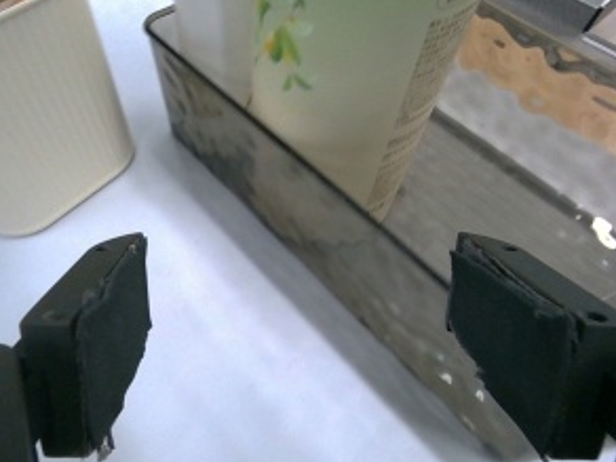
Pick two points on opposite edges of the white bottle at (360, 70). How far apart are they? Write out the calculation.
Real size: about 7.1 cm
Endpoints: (256, 26), (432, 101)
Size in the image = sqrt((432 - 256)^2 + (101 - 26)^2) = 191 px
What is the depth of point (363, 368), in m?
0.215
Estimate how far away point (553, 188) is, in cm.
26.8
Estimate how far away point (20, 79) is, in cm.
19.1
